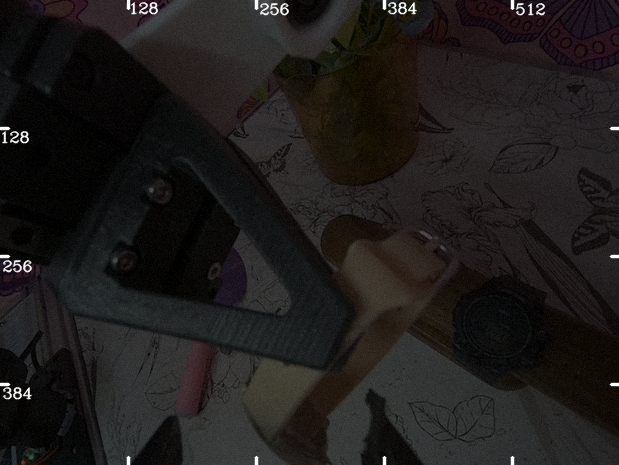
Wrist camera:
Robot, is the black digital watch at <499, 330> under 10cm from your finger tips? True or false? false
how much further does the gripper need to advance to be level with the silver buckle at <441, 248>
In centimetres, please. 2cm
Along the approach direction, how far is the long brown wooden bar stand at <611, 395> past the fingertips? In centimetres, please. 8cm
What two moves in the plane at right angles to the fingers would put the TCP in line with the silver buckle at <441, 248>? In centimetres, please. right: 5cm, up: 4cm
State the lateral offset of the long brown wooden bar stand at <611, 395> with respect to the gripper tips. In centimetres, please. right: 19cm
